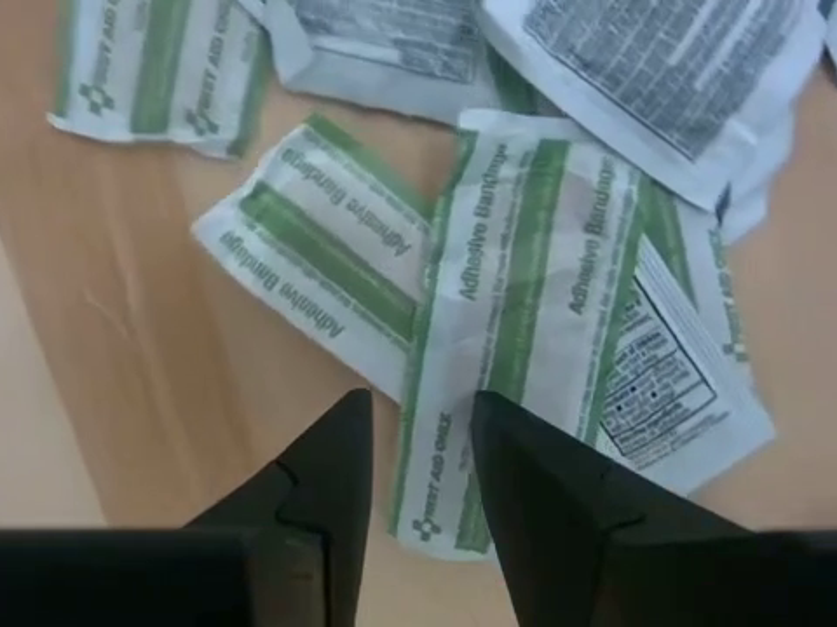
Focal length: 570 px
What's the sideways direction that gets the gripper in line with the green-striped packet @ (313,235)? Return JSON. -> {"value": "left"}
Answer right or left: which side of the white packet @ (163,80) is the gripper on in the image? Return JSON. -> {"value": "right"}
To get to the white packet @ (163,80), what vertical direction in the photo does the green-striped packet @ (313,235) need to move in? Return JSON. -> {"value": "up"}
